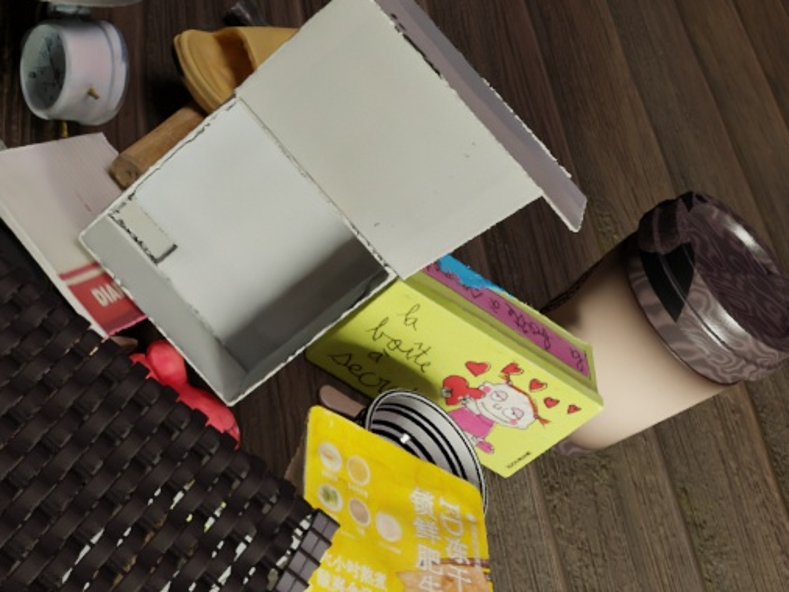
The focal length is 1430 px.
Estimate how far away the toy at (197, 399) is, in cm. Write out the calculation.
Edges: (133, 352), (240, 443)
Physical size ≈ 9.5 cm
Size in pixels = √((240 - 133)² + (443 - 352)²) = 140 px
Depth = focal length × physical size / size in pixels = 1430 × 9.5 / 140 = 97.0 cm
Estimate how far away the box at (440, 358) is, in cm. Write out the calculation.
Edges: (370, 300), (575, 429)
Physical size ≈ 19.7 cm
Size in pixels = √((575 - 370)² + (429 - 300)²) = 242 px
Depth = focal length × physical size / size in pixels = 1430 × 19.7 / 242 = 116.4 cm
